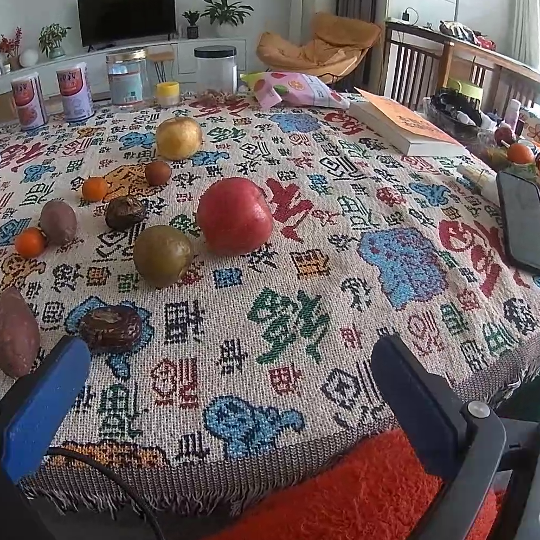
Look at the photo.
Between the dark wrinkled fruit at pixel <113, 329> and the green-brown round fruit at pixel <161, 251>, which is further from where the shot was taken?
the green-brown round fruit
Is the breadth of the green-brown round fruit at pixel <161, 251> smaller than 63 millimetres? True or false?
true
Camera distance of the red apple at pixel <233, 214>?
approximately 266 millimetres
